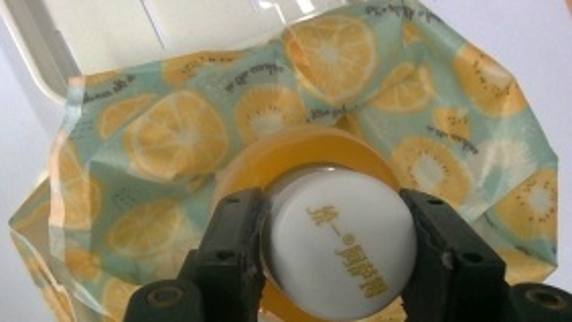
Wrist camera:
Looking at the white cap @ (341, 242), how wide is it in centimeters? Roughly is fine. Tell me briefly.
About 3 centimeters.

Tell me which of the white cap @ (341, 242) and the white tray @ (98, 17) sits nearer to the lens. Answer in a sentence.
It's the white cap.

